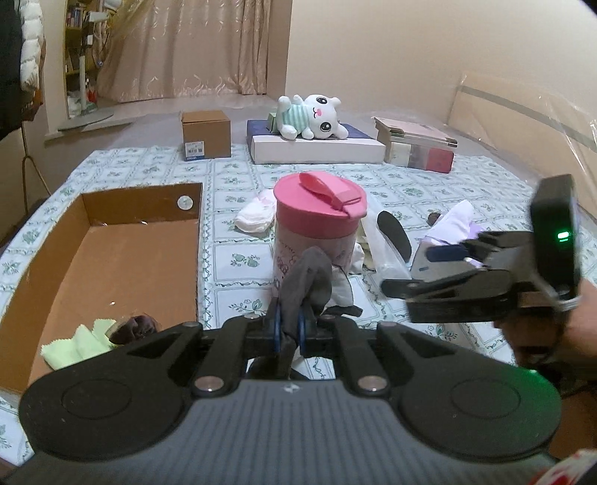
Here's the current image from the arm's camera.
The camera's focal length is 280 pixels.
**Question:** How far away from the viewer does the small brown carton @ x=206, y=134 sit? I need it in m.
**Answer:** around 0.644 m

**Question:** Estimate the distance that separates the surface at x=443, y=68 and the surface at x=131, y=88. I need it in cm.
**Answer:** around 234.6 cm

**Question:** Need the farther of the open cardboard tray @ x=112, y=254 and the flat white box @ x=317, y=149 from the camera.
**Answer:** the flat white box

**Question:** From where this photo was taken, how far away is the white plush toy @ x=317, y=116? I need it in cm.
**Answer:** around 65.0 cm

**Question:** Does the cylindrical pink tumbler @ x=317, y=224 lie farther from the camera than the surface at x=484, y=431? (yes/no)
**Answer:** yes

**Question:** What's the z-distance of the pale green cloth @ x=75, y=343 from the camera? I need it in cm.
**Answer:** around 20.3 cm

